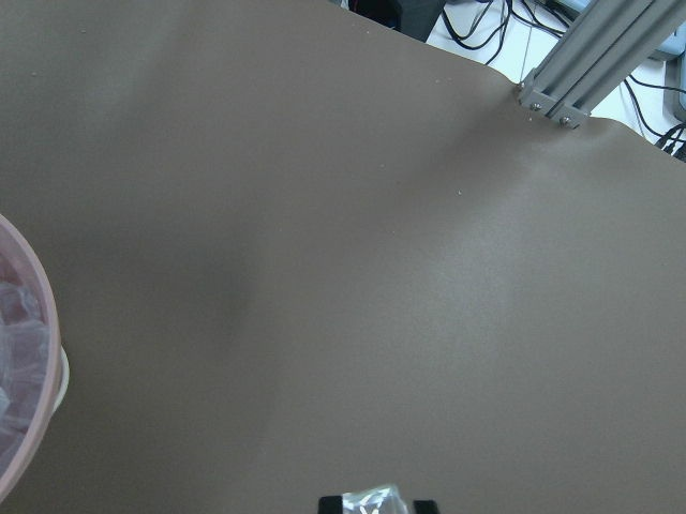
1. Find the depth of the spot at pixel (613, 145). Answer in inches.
~20 in.
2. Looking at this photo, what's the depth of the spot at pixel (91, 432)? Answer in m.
~0.30 m.
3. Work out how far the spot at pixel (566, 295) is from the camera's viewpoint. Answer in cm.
~42 cm.
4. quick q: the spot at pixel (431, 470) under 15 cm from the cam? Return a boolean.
False
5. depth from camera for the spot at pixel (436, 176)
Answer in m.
~0.44 m.
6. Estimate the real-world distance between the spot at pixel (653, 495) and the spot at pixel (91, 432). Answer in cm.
~40 cm.
